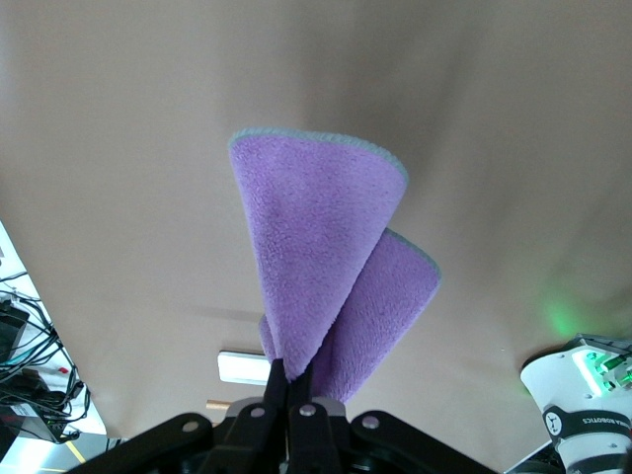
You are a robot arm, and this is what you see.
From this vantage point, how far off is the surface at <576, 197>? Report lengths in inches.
Roughly 18.2 inches.

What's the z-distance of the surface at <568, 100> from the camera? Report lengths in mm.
It's about 387 millimeters away.

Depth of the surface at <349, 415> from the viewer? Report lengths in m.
It's roughly 0.818 meters from the lens.

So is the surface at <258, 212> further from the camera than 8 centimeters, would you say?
Yep

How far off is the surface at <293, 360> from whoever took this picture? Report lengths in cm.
Maybe 15.0 centimeters.

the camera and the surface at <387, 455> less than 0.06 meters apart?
Nope

